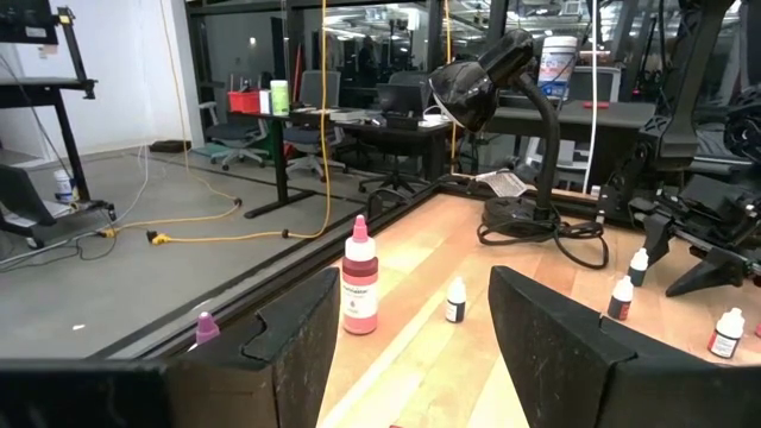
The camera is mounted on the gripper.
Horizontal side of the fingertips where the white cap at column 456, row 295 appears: right
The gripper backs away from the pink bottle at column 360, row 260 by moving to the right.
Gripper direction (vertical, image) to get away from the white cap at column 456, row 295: up.
